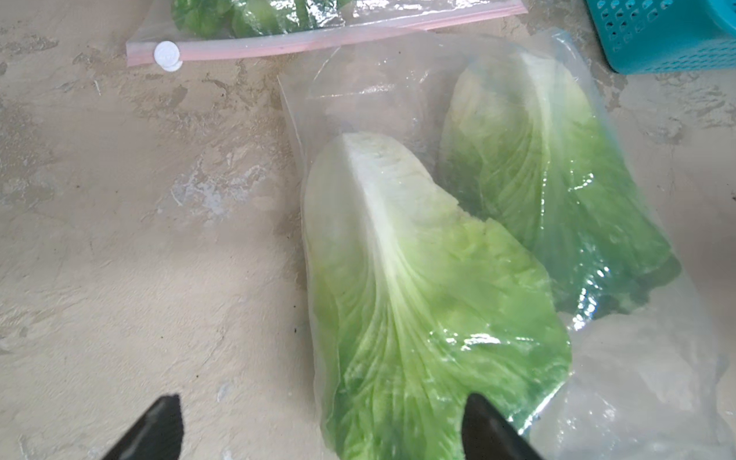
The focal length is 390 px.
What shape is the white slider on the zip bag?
Round, like a disc
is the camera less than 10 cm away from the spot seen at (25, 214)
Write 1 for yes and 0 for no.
0
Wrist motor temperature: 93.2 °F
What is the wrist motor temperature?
The wrist motor temperature is 93.2 °F.
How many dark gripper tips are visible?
There are two dark gripper tips visible.
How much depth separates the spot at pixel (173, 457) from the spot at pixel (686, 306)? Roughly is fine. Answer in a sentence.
The front-to-back separation from the spot at pixel (173, 457) back to the spot at pixel (686, 306) is 26 cm.
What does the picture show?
Leafy greens in clear plastic bags lie on a worn beige surface, with part of a teal basket in a corner and two dark gripper tips at the bottom edge.
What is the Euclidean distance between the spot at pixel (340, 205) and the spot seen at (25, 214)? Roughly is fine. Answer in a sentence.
Measured in 3D, the distance from the spot at pixel (340, 205) to the spot seen at (25, 214) is 20 cm.
